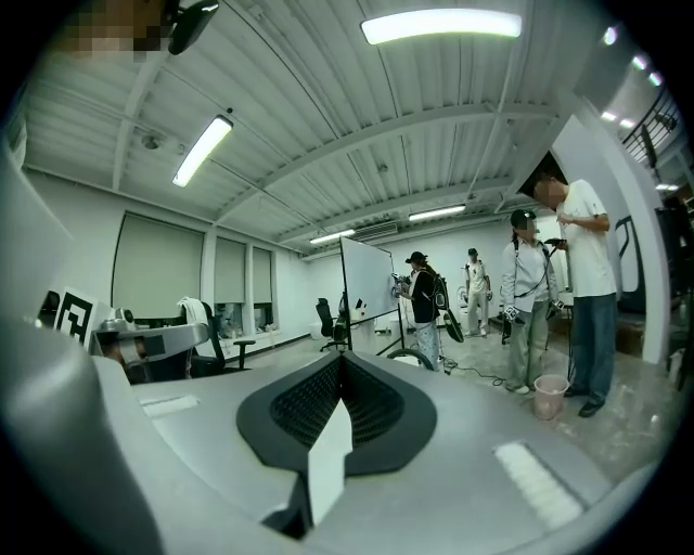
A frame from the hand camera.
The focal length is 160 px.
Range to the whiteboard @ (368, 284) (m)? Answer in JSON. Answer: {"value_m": 1.748}
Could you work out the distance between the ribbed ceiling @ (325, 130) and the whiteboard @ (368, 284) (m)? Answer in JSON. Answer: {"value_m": 1.780}
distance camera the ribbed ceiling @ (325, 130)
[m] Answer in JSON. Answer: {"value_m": 1.462}
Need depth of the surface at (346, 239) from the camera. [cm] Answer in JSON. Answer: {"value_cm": 163.1}
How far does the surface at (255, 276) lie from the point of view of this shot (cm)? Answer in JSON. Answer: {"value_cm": 364.3}
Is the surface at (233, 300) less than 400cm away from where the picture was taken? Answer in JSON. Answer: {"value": true}
